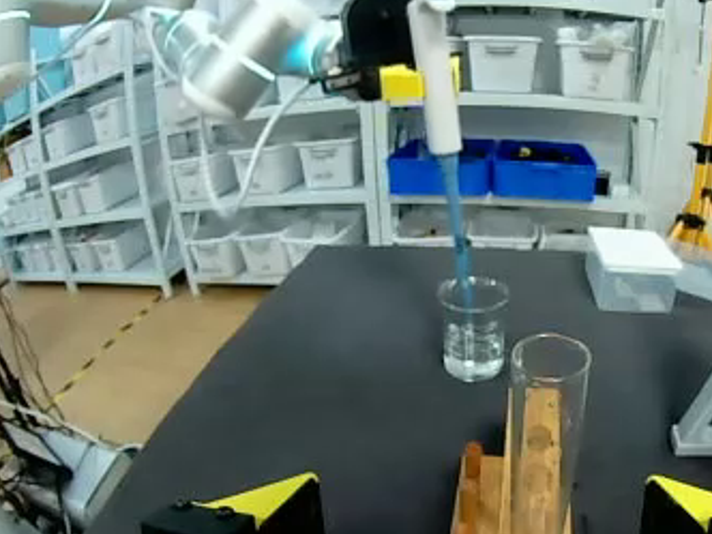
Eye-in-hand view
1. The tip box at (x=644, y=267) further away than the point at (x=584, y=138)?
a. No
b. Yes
a. No
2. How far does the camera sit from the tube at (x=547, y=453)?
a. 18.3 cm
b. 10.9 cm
b. 10.9 cm
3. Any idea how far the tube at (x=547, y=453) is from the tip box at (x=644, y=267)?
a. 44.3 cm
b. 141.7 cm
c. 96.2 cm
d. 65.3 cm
a. 44.3 cm
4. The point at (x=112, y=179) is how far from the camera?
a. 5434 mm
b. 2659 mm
b. 2659 mm
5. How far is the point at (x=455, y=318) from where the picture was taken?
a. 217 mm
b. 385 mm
b. 385 mm
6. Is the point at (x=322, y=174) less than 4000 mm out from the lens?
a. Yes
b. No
a. Yes
